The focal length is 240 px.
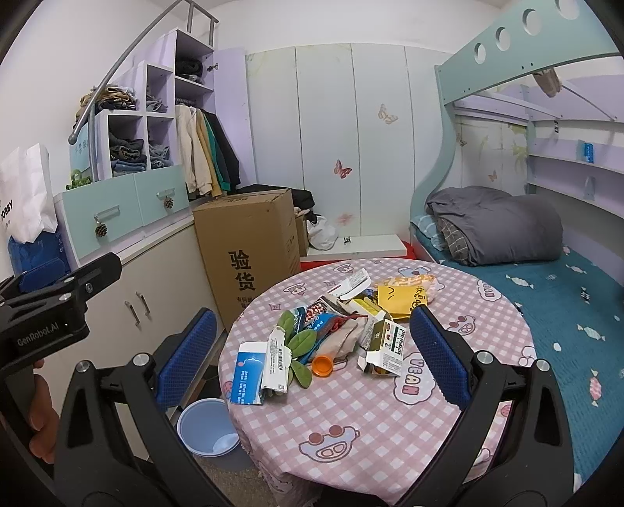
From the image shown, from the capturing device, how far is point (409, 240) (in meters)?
1.720

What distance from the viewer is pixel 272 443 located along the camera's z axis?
20.0 cm

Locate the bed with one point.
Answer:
(565, 312)

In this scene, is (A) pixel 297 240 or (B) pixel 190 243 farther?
(A) pixel 297 240

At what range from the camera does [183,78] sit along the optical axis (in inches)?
40.99

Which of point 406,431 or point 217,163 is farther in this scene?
point 217,163

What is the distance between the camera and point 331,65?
4.473 feet

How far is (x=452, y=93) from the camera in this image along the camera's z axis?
113.9cm

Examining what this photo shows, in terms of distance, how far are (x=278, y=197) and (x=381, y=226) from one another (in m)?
0.929

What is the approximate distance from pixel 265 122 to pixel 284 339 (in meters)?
1.591

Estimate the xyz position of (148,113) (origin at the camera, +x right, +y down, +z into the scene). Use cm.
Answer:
(-79.5, -61.2, 83.5)

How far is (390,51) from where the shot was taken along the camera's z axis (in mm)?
1270

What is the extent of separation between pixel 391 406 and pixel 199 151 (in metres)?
1.358

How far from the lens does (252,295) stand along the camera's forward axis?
3.897 feet

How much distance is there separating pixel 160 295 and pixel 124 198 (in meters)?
0.429

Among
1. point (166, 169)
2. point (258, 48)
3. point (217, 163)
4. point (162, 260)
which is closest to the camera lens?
point (162, 260)

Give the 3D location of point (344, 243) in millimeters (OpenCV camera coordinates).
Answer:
(212, 22, 1629)

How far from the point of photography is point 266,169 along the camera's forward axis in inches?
65.43
